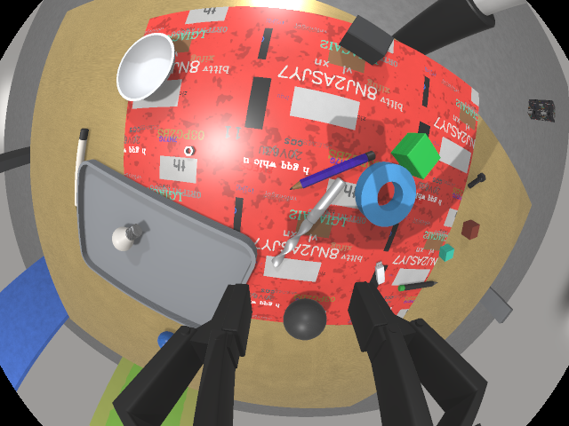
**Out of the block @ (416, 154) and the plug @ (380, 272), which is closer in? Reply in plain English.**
Checking the block @ (416, 154) against the plug @ (380, 272), the one with less depth is the block.

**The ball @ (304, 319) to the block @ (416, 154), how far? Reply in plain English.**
The Euclidean distance from the ball @ (304, 319) to the block @ (416, 154) measures 0.213 m.

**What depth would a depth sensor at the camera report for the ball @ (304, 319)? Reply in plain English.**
The ball @ (304, 319) is at a depth of 0.210 m.

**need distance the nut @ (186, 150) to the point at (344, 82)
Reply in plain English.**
The real-world distance between the nut @ (186, 150) and the point at (344, 82) is approximately 0.175 m.

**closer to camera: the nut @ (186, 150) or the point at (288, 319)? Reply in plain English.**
Of the nut @ (186, 150) and the point at (288, 319), the camera is closer to the nut @ (186, 150).

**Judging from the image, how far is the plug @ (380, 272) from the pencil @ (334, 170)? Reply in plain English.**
In the real scene, the plug @ (380, 272) and the pencil @ (334, 170) are separated by 0.150 m, point to point.

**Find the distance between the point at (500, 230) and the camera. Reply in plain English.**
The camera is separated from the point at (500, 230) by 0.231 m.

